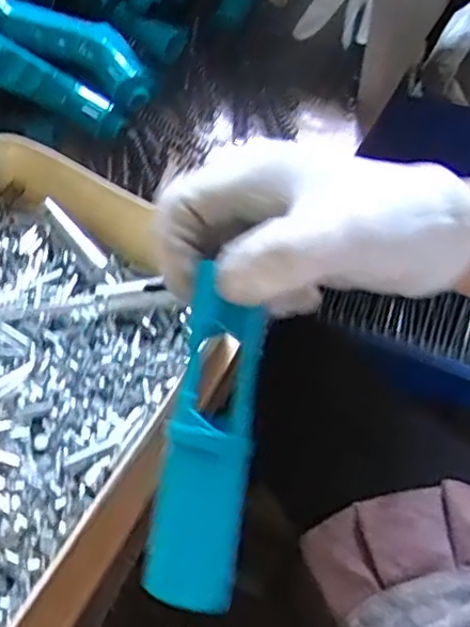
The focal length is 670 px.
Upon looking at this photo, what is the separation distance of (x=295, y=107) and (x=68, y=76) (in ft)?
0.616

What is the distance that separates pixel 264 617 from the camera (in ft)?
2.681

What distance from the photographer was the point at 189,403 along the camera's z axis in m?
0.254

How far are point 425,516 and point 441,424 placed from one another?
241 millimetres

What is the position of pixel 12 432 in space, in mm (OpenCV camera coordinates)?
(-112, 58, 335)

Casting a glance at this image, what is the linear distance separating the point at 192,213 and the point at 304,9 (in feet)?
1.197

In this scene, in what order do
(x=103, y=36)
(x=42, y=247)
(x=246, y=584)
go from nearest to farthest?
(x=42, y=247) < (x=103, y=36) < (x=246, y=584)

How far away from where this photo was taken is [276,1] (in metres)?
0.560

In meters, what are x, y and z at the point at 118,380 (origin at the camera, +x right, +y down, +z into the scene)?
(-0.063, 0.035, 0.362)

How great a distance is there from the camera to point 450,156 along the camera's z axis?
717 millimetres

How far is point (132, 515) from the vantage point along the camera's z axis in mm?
364

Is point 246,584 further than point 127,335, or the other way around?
point 246,584

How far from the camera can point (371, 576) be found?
20.07 inches

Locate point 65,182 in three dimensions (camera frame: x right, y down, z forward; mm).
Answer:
(-114, -89, 436)

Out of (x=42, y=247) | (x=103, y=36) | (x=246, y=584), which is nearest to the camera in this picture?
(x=42, y=247)

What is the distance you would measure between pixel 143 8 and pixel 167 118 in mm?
103

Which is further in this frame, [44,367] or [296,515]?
[296,515]

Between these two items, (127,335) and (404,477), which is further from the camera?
(404,477)

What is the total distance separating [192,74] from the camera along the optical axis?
55.0 centimetres

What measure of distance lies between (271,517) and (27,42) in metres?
0.560

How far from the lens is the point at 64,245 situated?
1.408 ft

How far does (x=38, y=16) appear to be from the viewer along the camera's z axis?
48.9cm

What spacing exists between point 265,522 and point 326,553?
0.272 metres
